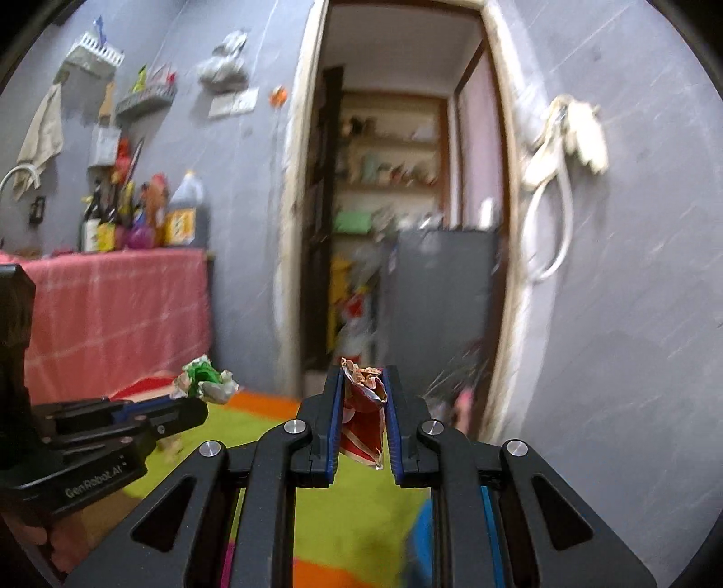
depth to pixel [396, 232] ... 112.5 centimeters.
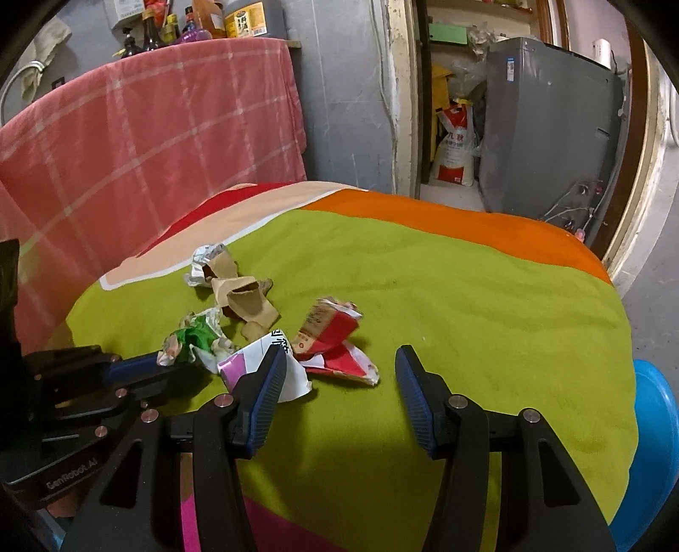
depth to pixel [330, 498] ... 8.5 centimeters.
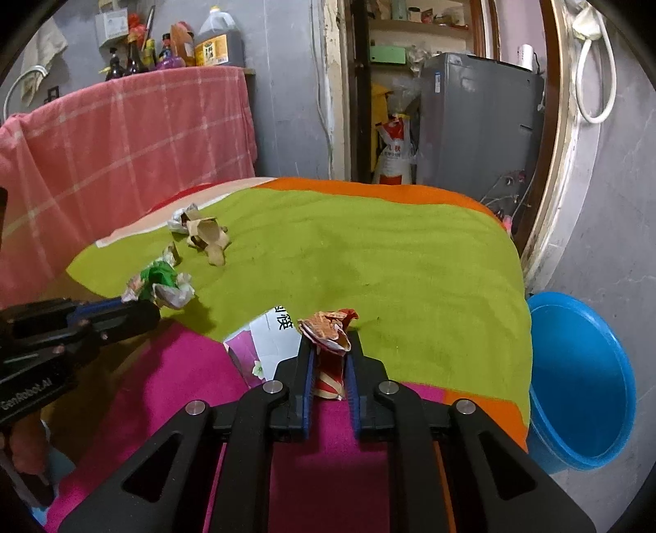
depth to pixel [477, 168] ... 86.2 centimeters.
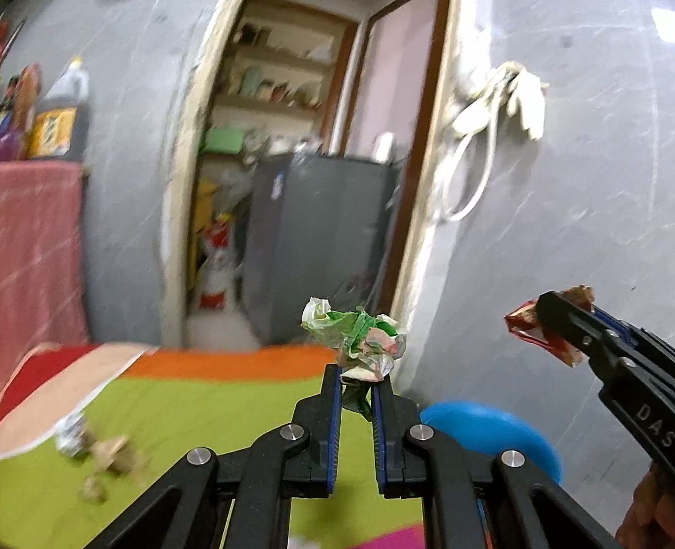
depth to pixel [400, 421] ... 8.0 centimeters.
